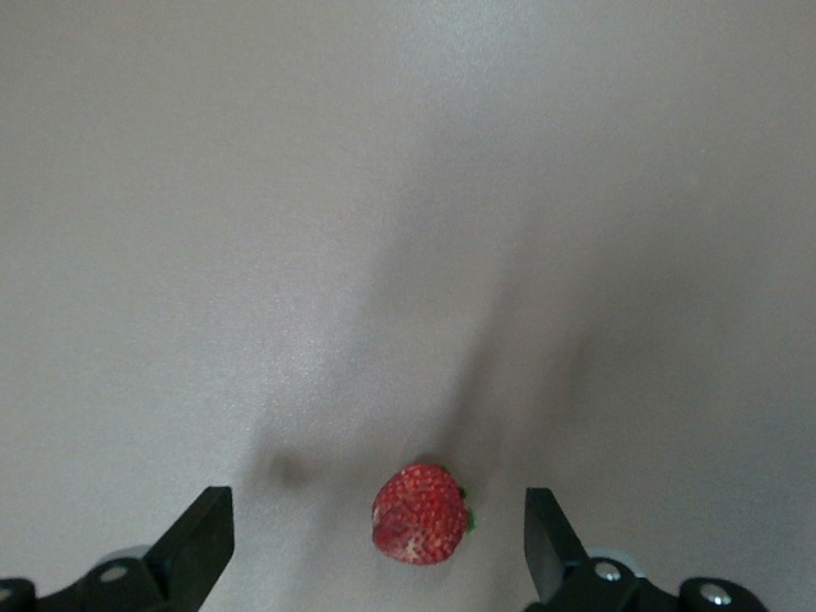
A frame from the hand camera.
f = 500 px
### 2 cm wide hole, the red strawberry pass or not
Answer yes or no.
No

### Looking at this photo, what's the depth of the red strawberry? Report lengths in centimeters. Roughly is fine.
16 cm

